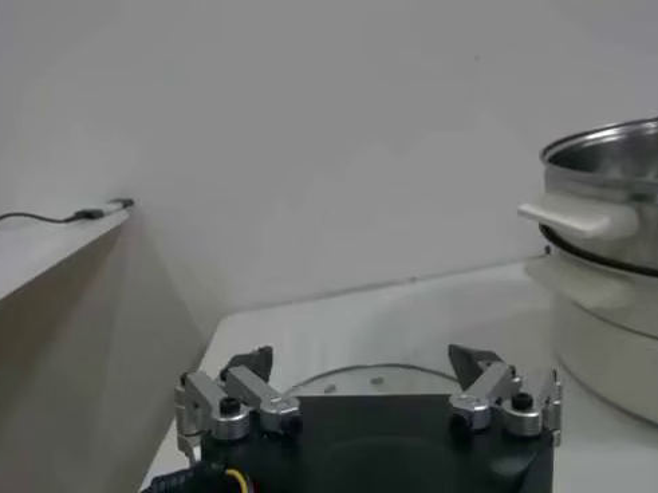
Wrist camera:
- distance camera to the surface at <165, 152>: 66.8 centimeters.
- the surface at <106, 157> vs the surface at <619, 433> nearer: The surface at <619, 433>.
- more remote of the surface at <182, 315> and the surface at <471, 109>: The surface at <182, 315>.
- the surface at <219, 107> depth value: 64.5 centimeters.
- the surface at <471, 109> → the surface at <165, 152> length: 45.7 centimeters.
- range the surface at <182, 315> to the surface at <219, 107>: 35.0 centimeters.
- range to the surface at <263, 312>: 72.4 centimeters.
